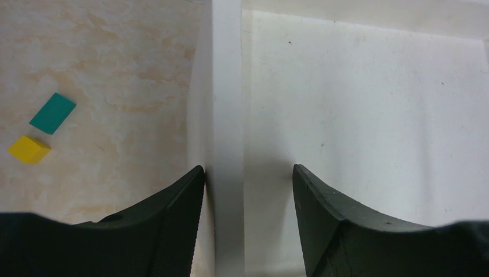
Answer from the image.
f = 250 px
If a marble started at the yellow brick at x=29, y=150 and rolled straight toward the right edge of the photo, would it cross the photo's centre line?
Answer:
yes
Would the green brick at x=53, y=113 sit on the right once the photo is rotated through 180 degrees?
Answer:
yes
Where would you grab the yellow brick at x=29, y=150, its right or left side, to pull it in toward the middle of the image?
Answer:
right
